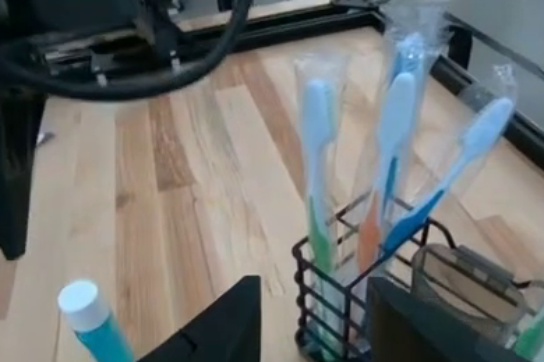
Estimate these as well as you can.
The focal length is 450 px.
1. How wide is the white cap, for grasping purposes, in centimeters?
Around 2.2 centimeters, I'd say.
